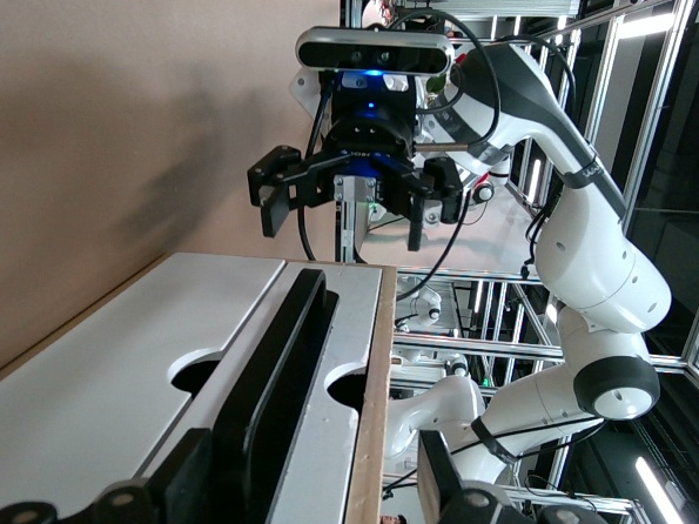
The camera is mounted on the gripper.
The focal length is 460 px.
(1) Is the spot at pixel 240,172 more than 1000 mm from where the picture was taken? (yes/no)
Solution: no
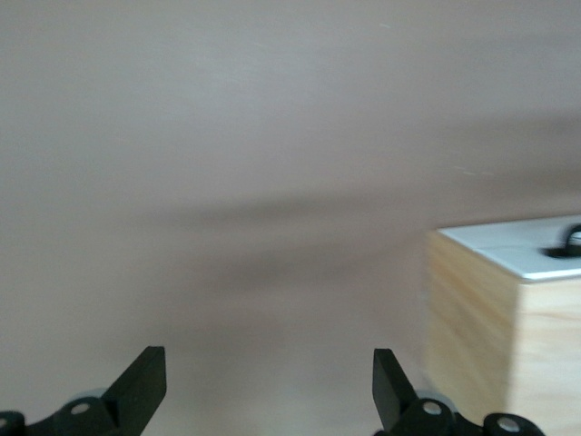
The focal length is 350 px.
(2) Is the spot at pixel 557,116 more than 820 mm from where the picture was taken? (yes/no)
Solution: no
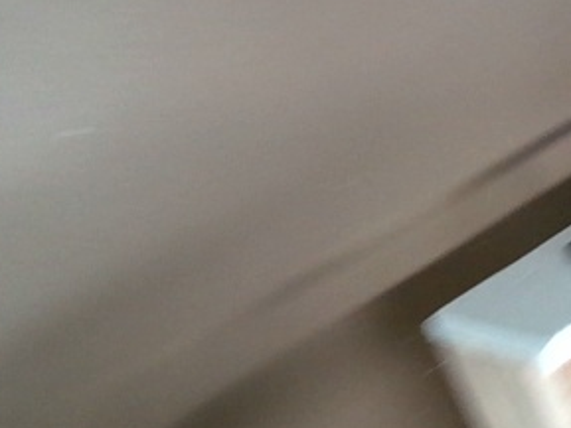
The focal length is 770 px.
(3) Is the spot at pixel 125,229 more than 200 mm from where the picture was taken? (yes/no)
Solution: yes
